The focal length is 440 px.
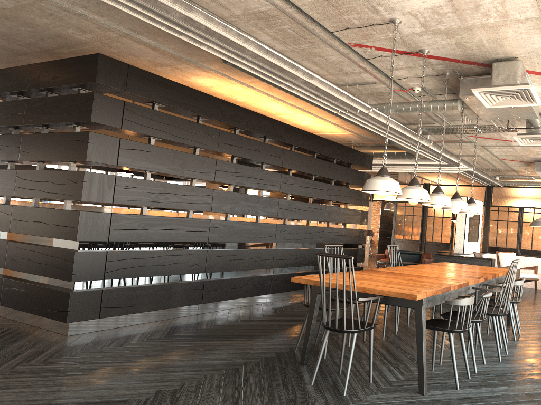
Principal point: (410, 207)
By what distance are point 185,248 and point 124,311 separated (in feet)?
3.12

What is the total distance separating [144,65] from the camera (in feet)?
18.4

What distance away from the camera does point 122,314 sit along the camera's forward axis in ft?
15.1

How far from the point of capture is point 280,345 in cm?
443

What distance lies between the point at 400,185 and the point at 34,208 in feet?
33.3

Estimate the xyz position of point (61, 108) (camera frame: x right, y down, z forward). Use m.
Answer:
(-3.54, -1.00, 4.46)

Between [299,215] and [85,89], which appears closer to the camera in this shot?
[85,89]

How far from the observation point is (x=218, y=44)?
3731 millimetres

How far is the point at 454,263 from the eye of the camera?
6.78 m

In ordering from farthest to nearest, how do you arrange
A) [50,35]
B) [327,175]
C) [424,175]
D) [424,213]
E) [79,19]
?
[424,175]
[424,213]
[327,175]
[50,35]
[79,19]

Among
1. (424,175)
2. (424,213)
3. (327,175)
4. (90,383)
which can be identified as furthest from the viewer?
(424,175)

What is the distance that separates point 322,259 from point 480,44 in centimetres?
485

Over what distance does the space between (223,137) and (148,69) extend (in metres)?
1.38

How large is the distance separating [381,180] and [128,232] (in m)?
2.92

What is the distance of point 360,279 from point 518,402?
162cm

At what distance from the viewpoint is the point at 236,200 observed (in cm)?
592

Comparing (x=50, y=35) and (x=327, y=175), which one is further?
(x=327, y=175)

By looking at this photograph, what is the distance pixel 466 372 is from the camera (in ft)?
12.6

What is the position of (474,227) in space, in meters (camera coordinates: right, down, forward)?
(1.54, 0.48, 10.49)

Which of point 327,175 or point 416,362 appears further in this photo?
point 327,175

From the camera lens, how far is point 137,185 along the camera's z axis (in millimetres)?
4678

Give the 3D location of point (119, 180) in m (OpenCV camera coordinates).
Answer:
(-2.98, -0.27, 4.50)

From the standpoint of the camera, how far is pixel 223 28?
11.3 feet
